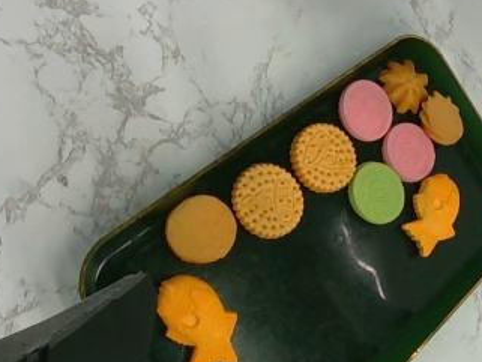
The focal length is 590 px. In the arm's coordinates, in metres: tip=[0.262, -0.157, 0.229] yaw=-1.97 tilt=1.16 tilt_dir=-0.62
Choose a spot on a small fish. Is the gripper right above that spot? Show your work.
Small fish: pixel (192, 314)
Spot straight below the gripper: (148, 322)
Error right in the picture ≈ 0.021 m
Error up in the picture ≈ 0.004 m
Picture right, in the arm's axes = (cos(yaw), sin(yaw)) = (cos(-1.97), sin(-1.97)) = (-0.389, -0.921)
Picture up, in the arm's axes = (-sin(yaw), cos(yaw)) = (0.921, -0.389)
Move = error right * picture right + error up * picture up = 0.021 * (-0.389, -0.921) + 0.004 * (0.921, -0.389) = (-0.004, -0.021) m
Goal = tip + move = (0.262, -0.157) + (-0.004, -0.021) = (0.258, -0.178) m
Distance to move = sqrt((-0.004)^2 + (-0.021)^2) = 0.021 m
Lined up (within 0.02 m)? 0.021 >= 0.02, so no
